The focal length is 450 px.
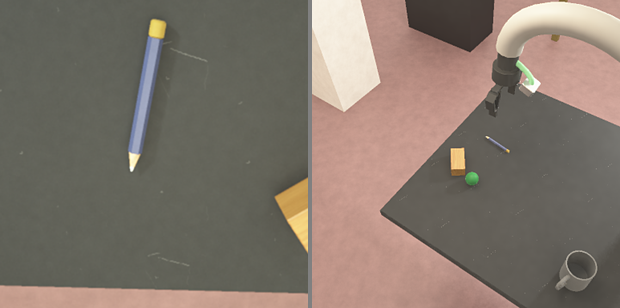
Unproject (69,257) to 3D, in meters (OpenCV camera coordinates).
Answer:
(-0.063, 0.078, 0.335)

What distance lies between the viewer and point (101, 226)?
32.5 cm

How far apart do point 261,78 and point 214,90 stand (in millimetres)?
30

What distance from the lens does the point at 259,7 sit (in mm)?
269

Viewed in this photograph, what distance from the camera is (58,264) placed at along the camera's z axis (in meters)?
0.34

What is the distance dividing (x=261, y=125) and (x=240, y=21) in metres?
0.07

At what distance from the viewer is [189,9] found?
0.886 feet

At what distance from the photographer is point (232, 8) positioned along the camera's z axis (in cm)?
26.9

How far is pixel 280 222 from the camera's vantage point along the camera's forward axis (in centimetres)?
32.3

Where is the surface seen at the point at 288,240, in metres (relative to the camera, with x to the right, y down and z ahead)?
(0.101, 0.065, 0.329)

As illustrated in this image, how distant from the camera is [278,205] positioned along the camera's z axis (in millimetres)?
318

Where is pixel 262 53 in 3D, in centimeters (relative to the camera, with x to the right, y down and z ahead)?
(6.8, -6.3, 27.9)

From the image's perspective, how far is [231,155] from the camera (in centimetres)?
30.4

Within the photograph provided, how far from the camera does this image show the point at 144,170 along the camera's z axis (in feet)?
1.01
